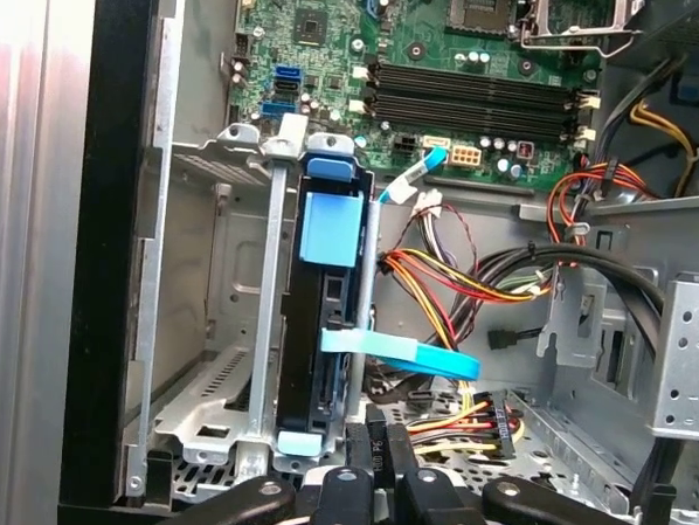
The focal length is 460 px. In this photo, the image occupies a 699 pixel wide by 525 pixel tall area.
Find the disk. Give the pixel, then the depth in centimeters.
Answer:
(322, 331), 18.1 centimeters

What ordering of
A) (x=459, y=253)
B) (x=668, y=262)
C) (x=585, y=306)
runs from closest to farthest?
(x=668, y=262) < (x=585, y=306) < (x=459, y=253)

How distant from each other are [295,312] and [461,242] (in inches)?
7.32

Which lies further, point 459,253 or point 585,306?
point 459,253

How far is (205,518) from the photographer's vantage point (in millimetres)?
89

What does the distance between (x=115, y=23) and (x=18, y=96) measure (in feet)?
0.785

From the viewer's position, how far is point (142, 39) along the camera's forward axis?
0.153 meters

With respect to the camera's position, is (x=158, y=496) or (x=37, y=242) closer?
(x=158, y=496)

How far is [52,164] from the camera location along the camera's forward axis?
33.2 centimetres

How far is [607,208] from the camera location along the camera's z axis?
0.277m

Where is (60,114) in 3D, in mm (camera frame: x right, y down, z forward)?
(-207, -107, 330)

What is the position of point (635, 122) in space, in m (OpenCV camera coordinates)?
(0.180, -0.088, 0.287)

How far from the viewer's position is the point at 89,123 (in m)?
0.155

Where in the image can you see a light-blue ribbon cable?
(403,353)

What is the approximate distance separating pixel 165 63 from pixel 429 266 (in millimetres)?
180

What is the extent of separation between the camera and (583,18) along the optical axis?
311 millimetres

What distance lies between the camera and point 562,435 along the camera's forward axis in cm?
27.6

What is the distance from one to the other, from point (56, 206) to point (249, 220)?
14.2cm

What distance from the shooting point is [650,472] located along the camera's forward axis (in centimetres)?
19.6
